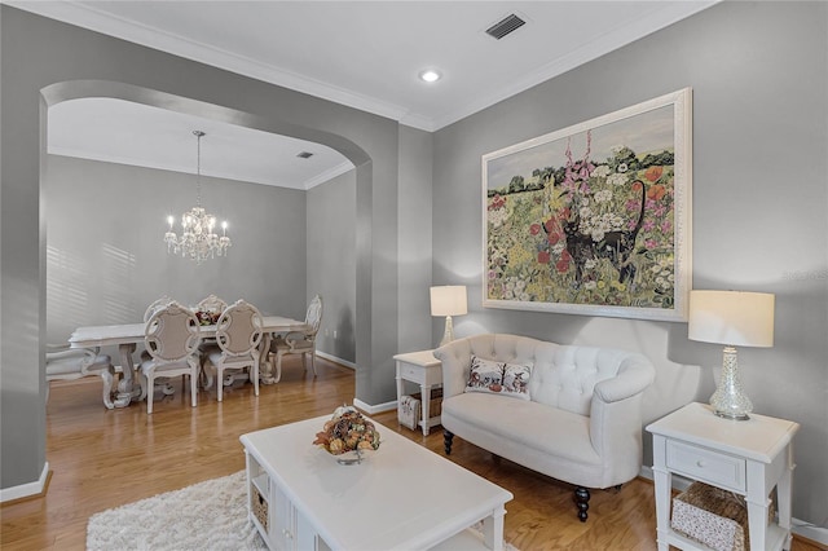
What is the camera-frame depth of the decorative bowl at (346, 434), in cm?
190.9
